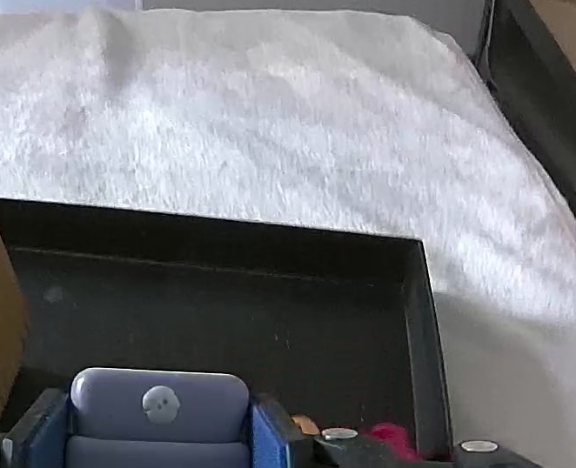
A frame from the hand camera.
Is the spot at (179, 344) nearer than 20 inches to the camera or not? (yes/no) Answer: yes
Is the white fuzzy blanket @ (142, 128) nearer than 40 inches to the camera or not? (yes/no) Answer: yes
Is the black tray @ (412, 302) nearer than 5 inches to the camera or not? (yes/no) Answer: no
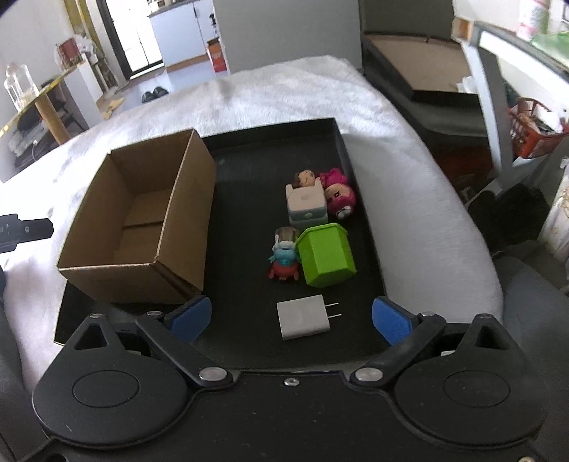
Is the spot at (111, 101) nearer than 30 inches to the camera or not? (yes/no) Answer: no
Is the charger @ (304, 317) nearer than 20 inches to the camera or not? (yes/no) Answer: yes
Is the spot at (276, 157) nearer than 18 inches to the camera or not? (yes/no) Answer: yes
